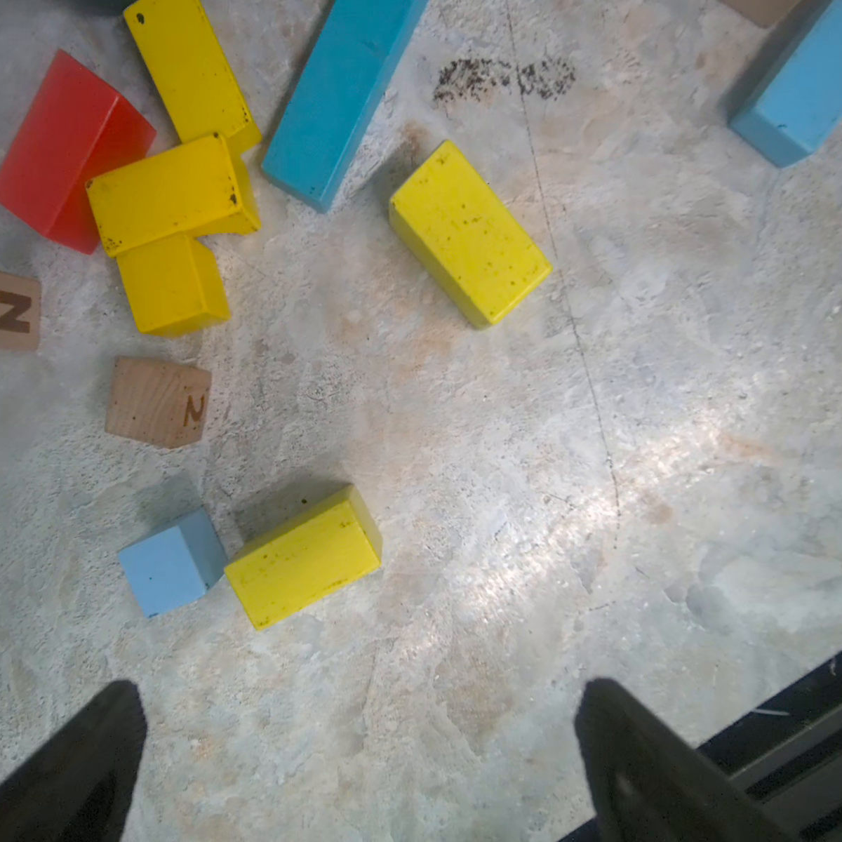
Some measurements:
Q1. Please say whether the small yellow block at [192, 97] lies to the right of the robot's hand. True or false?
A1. False.

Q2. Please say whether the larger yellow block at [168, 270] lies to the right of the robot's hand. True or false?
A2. False.

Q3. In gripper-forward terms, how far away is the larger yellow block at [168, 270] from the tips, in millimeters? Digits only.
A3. 124

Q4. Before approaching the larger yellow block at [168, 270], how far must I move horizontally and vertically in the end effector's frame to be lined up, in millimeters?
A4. 73 left, then 56 up

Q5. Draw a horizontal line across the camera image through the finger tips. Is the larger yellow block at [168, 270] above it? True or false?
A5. True.

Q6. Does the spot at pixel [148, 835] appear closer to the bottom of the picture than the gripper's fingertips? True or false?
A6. True.

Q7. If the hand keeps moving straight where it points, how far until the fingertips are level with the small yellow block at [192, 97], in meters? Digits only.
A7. 0.159

